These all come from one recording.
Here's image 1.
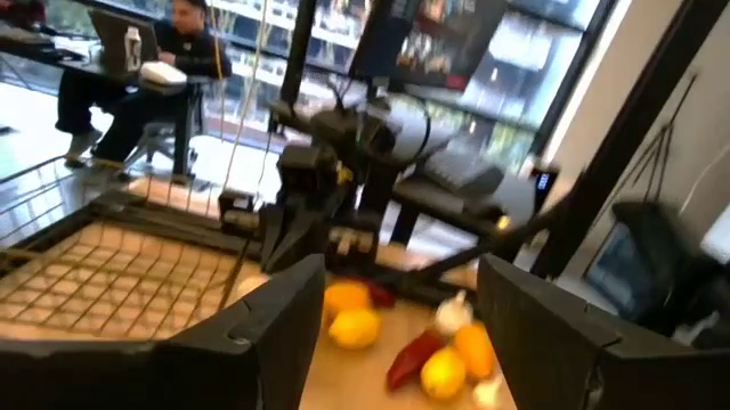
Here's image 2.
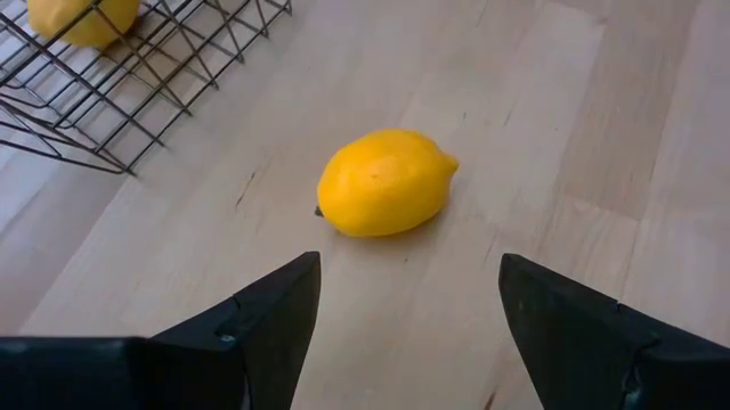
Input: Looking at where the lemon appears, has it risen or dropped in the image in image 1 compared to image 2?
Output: Dropped
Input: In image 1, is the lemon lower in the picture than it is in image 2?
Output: Yes
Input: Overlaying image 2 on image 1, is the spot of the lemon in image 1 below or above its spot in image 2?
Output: Below
